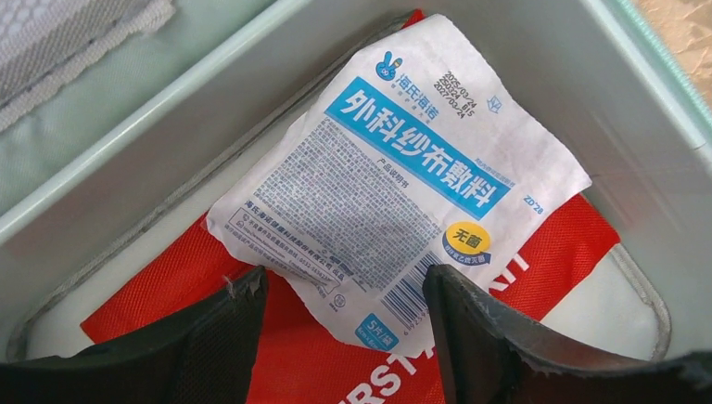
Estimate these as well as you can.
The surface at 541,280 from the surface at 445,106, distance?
8.7 centimetres.
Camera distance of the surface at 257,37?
10.6 centimetres.
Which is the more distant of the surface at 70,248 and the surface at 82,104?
The surface at 70,248.
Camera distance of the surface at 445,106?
14.0 centimetres.
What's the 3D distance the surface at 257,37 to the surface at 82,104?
4.5 centimetres.
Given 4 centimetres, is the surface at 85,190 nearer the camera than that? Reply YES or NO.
NO.
